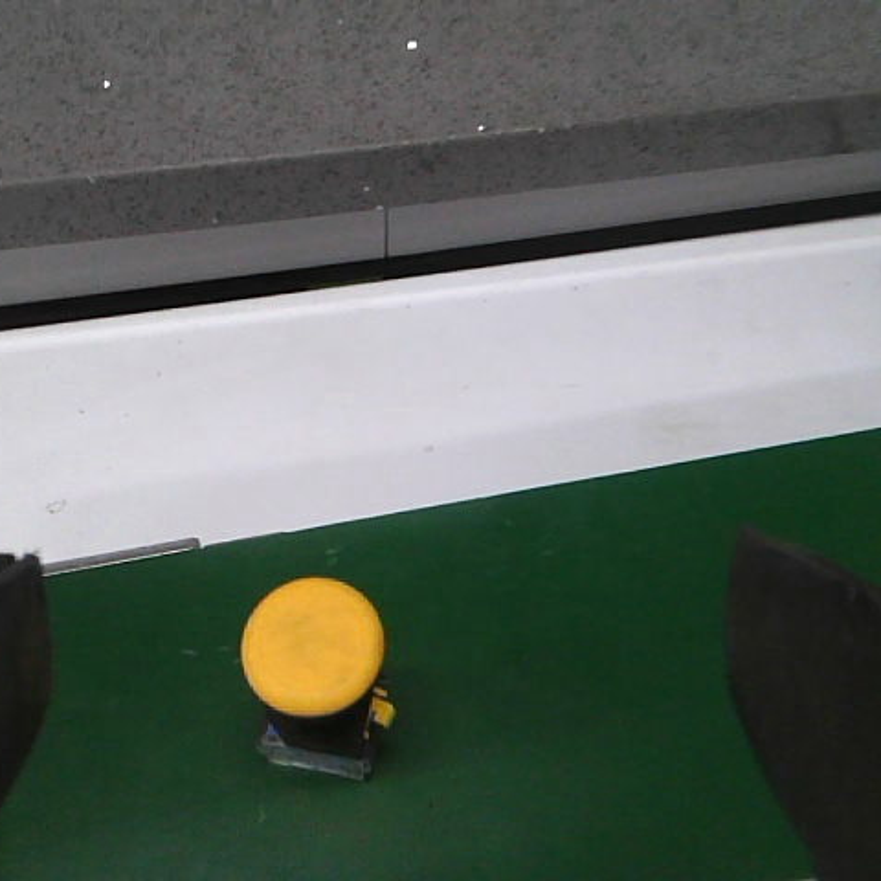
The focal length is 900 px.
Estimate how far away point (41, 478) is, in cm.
43.7
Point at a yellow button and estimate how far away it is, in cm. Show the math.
Location: (312, 643)
Endpoints: (243, 646), (384, 646)
Size in the image = 384 - 243 = 141 px
Real size ≈ 3.7 cm
Depth = focal length × real size / size in the image = 900 × 3.7 / 141 = 23.6 cm
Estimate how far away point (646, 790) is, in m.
0.286
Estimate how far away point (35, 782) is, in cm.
29.1
